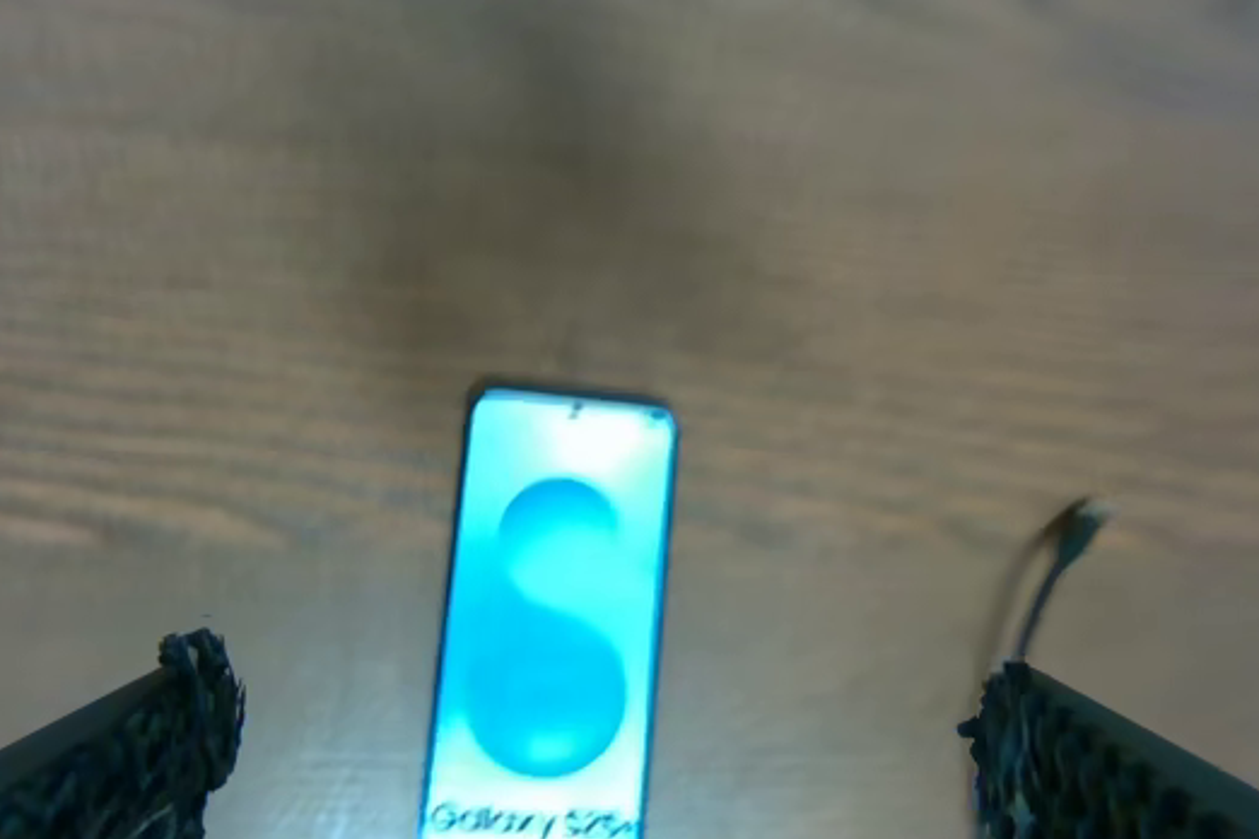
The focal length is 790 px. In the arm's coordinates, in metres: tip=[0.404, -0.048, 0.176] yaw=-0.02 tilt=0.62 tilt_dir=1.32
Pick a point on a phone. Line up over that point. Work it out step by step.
Phone: pixel (560, 543)
Going straight down, the gripper lands at: (517, 605)
Offset right in the image ~ 0.014 m
Offset up in the image ~ 0.020 m
Image right, in the arm's axes = (cos(yaw), sin(yaw)) = (cos(-0.02), sin(-0.02)) = (1.000, -0.020)
Image up, in the arm's axes = (-sin(yaw), cos(yaw)) = (0.020, 1.000)
Move = offset right * image right + offset up * image up = 0.014 * (1.000, -0.020) + 0.020 * (0.020, 1.000) = (0.014, 0.020) m
Goal = tip + move = (0.404, -0.048) + (0.014, 0.020) = (0.418, -0.028) m
Length of the move = sqrt(0.014**2 + 0.020**2) = 0.024 m
Lined up before moving (within 0.02 m)? 0.024 >= 0.02, so no
